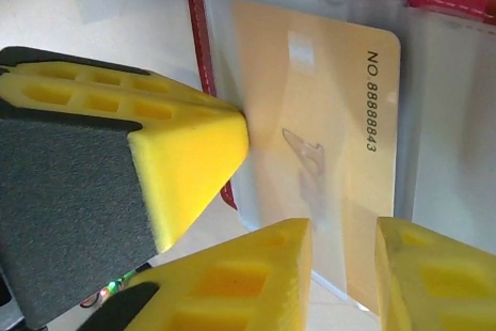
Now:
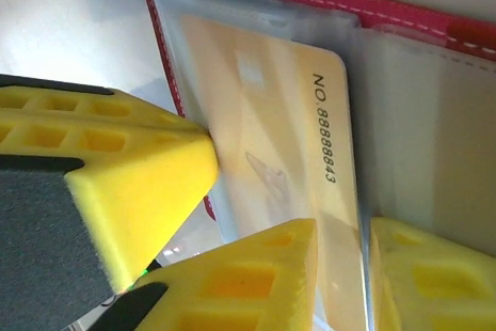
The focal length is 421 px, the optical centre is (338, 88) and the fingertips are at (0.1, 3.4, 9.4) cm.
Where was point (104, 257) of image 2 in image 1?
[152, 217]
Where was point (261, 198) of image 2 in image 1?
[293, 172]
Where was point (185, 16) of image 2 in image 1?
[235, 0]
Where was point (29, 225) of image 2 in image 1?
[91, 180]
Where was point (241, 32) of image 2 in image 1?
[295, 13]
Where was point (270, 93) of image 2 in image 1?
[319, 70]
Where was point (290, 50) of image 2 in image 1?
[345, 30]
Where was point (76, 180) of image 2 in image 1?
[136, 140]
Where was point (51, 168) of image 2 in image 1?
[115, 127]
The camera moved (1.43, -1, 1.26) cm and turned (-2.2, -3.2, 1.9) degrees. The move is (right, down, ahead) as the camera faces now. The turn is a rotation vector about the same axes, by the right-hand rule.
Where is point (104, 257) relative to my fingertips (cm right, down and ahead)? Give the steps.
Same point in image 1: (152, 217)
Lens distortion: small
With the camera's turn undone = (152, 217) rotated by (2.2, 3.2, -1.9) degrees = (185, 202)
Parallax in x = 185 - 104 = 81 px
Pixels from centre = 185 - 338 = -153 px
Depth = (focal length × move right - pixels from centre × move ahead) / parallax = (421 × 1.43 - (-153) × 1.26) / 81 = (602.03 - (-192.78)) / 81 = 794.81 / 81 = 9.8 cm
Right of the camera = (x - centre x) × depth / focal length = (104 - 338) × 9.8 / 421 = -5.4 cm
Down from the camera = (y - centre y) × depth / focal length = (257 - 88) × 9.8 / 421 = 3.9 cm
From the fingertips = (right, down, depth) - fingertips = (-5.4, 3.9, 9.8) - (0.1, 3.4, 9.4) = (-5.5, 0.5, 0.4) cm
Between the fingers? no
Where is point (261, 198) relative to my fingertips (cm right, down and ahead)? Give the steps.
Same point in image 1: (293, 172)
Lens distortion: small
With the camera's turn undone = (293, 172) rotated by (2.2, 3.2, -1.9) degrees = (319, 156)
Parallax in x = 319 - 261 = 58 px
Pixels from centre = 319 - 338 = -19 px
Depth = (focal length × move right - pixels from centre × move ahead) / parallax = (421 × 1.43 - (-19) × 1.26) / 58 = (602.03 - (-23.94)) / 58 = 625.97 / 58 = 10.8 cm
Right of the camera = (x - centre x) × depth / focal length = (261 - 338) × 10.8 / 421 = -2.0 cm
Down from the camera = (y - centre y) × depth / focal length = (198 - 88) × 10.8 / 421 = 2.8 cm
From the fingertips = (right, down, depth) - fingertips = (-2.0, 2.8, 10.8) - (0.1, 3.4, 9.4) = (-2.1, -0.6, 1.4) cm
Between the fingers? maybe
